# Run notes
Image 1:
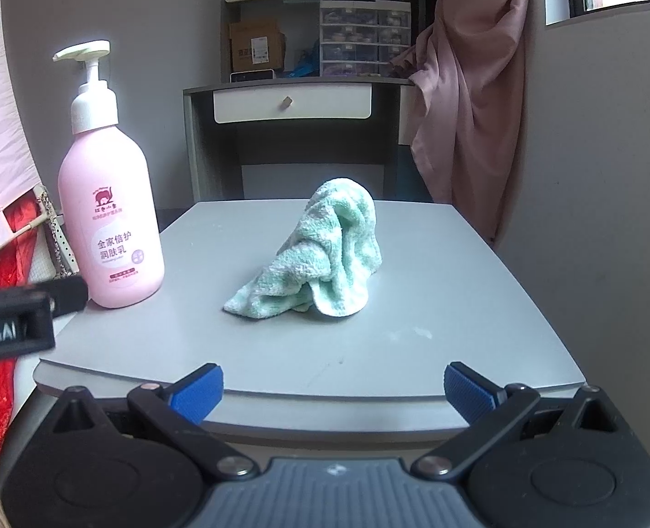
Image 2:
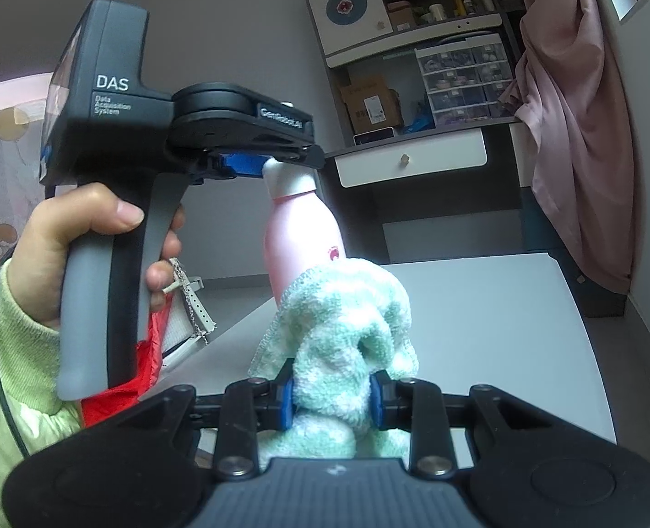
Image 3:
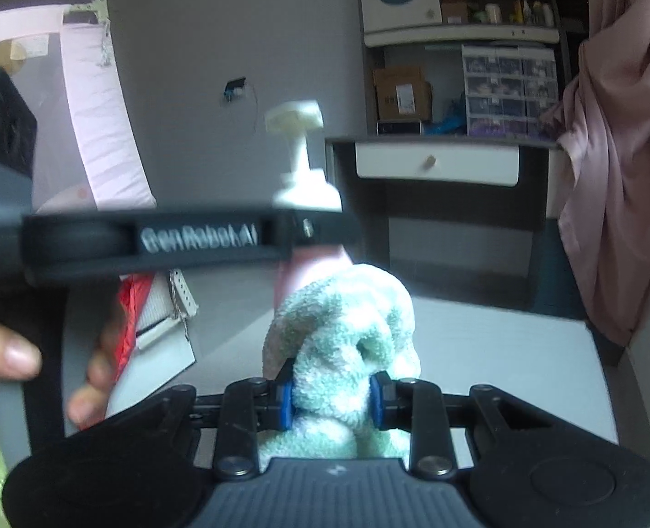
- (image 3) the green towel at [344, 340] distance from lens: 4 in
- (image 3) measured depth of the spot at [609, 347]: 33 in
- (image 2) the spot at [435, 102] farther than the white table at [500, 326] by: 38 in
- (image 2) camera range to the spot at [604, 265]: 32 in
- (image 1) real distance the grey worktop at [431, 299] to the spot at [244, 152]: 63 in
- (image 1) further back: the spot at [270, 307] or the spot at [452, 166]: The spot at [452, 166]
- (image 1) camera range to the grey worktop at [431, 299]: 10 in
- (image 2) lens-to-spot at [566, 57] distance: 26 in
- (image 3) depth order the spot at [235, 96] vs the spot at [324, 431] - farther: The spot at [235, 96]
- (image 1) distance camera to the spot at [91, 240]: 8 in
